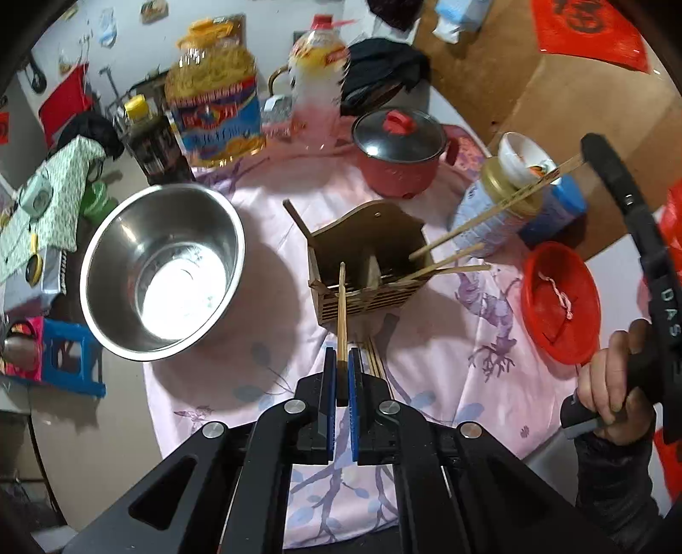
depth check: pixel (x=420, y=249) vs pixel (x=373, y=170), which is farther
pixel (x=373, y=170)
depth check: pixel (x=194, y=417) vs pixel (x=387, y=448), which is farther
pixel (x=194, y=417)
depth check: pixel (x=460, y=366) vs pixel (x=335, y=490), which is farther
pixel (x=460, y=366)
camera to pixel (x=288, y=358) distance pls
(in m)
0.379 m
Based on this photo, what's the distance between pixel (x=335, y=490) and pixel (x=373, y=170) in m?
0.533 m
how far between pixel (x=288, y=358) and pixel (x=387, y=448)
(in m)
0.335 m
